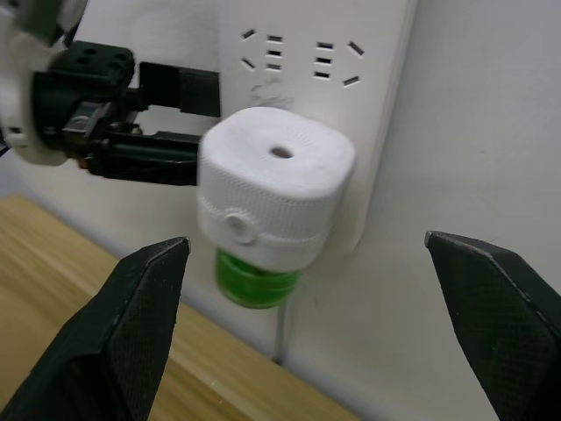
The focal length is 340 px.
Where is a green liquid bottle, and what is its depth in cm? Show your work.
Position in the image: (252, 287)
Edge pixels: (216, 273), (289, 294)
Size in pixels = √((289 - 216)² + (294 - 273)²) = 76 px
Physical size ≈ 3.9 cm
Depth = focal length × physical size / size in pixels = 340 × 3.9 / 76 = 17.4 cm
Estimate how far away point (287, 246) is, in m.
0.132
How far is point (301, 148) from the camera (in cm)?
14.1
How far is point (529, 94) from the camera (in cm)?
14.5
